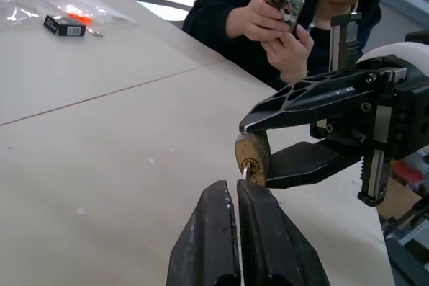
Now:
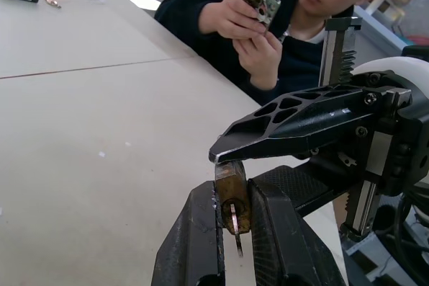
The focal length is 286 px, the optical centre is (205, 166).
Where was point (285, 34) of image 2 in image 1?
[311, 26]
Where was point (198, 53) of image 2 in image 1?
[226, 57]
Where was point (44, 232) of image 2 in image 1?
[116, 226]
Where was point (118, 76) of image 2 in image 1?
[157, 90]
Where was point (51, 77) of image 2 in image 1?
[103, 99]
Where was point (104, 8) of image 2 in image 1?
[137, 29]
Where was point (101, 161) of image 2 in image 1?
[152, 166]
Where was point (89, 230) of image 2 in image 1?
[149, 223]
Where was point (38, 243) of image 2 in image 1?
[113, 234]
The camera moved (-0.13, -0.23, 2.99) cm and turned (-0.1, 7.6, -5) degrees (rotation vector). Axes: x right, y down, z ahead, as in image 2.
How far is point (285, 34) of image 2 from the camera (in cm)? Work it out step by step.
In image 1: (311, 26)
Lens distortion: small
With the camera's turn undone = (311, 26) rotated by (0.1, -7.6, 5) degrees = (281, 39)
Parallax in y = 39 - 34 = 5 px, too small to triangulate
Depth by eye: about 67.2 cm
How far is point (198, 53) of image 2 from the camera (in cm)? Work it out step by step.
In image 1: (226, 57)
Lens distortion: small
With the camera's turn undone = (226, 57) rotated by (0.1, -7.6, 5) degrees = (197, 57)
Parallax in y = 57 - 53 = 4 px, too small to triangulate
Depth by eye: about 64.2 cm
